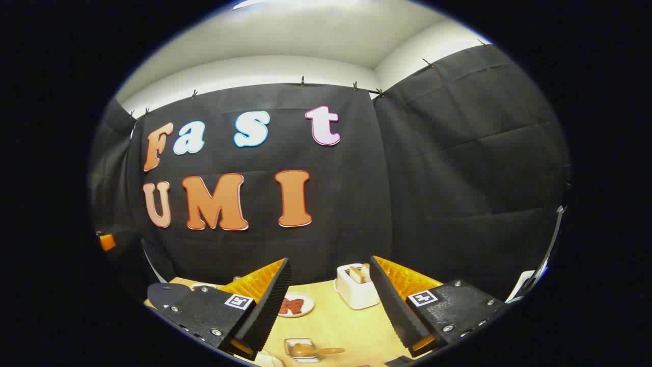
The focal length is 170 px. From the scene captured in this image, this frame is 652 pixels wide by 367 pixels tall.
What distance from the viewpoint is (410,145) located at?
80.5 cm

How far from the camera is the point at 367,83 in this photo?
1599 mm

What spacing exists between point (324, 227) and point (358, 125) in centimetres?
71.1

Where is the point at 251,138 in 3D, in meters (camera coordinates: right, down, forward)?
(-0.387, -0.285, 0.741)

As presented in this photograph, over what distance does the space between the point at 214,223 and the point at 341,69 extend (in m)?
2.089

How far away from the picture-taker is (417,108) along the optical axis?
0.723 metres

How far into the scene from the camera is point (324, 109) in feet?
2.853

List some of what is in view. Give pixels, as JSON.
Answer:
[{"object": "wooden spoon", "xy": [313, 349]}]

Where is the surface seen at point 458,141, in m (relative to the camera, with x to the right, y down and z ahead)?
(0.611, -0.240, 0.540)

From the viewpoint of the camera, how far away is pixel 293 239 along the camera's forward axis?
2.508 ft

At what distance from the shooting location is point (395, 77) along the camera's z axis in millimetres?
1407

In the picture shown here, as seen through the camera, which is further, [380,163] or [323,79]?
[323,79]

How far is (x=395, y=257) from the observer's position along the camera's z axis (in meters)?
0.845

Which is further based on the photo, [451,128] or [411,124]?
[411,124]

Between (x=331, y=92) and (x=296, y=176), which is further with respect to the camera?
(x=331, y=92)

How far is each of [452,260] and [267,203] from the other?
0.956 m

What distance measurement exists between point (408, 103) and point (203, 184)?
49.72 inches

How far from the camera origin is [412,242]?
0.758 metres
